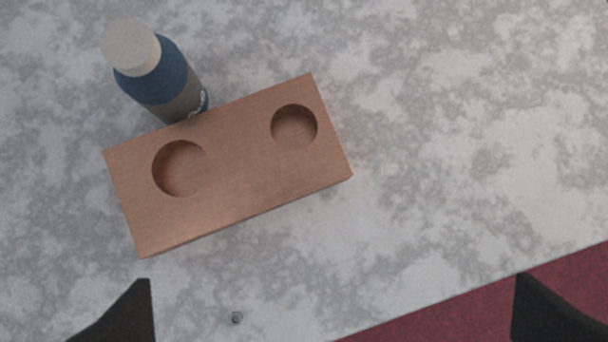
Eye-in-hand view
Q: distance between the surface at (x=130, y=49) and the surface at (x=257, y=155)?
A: 11cm
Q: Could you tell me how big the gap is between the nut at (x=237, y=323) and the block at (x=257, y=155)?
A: 6cm
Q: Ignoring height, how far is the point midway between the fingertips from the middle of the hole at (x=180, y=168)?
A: 11cm
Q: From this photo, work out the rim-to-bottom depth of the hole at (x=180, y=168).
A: 2cm
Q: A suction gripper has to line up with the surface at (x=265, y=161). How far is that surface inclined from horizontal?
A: 0°
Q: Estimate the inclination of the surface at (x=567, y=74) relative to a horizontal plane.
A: 0°
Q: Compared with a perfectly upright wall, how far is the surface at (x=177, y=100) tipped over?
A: 0°
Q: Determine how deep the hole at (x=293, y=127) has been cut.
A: 3cm
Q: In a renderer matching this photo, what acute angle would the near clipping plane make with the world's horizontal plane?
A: 7°
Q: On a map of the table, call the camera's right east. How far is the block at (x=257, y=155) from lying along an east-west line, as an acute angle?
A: 22°
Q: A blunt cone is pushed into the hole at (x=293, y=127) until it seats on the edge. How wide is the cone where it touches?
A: 4cm
